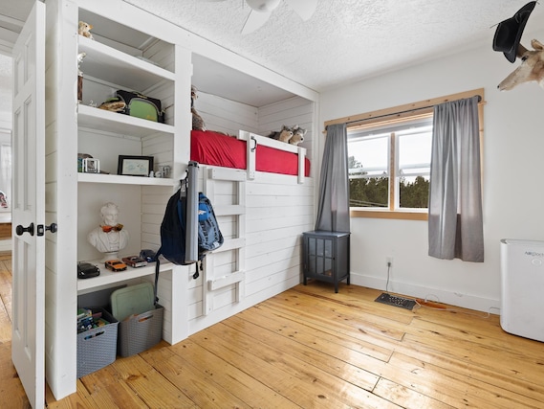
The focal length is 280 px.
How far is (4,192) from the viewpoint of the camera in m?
6.24

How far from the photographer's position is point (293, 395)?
1.58m

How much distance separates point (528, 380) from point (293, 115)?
133 inches

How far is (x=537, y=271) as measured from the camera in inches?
84.0

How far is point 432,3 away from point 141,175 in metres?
2.47

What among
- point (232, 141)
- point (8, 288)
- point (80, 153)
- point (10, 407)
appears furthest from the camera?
point (8, 288)

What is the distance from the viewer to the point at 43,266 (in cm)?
139

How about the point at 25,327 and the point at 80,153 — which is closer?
the point at 25,327

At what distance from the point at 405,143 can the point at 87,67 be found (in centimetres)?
308

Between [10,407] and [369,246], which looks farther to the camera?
[369,246]

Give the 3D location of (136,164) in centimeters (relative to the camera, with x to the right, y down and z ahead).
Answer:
(-103, -30, 213)

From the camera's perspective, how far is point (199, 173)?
2.29 m

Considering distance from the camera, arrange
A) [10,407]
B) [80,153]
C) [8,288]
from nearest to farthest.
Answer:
[10,407], [80,153], [8,288]

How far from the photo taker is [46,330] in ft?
5.57

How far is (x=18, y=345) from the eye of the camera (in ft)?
5.60

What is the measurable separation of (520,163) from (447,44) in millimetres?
1253

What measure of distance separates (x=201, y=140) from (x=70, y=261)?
4.06 ft

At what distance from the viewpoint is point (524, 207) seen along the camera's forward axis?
2.49 m

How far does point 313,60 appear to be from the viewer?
289cm

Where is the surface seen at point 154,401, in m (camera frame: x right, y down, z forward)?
(-0.63, 1.06, 1.51)

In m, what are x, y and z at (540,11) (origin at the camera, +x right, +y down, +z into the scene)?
(2.05, -1.47, 2.18)

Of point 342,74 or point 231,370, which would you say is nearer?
point 231,370

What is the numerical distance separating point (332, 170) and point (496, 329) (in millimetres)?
2178
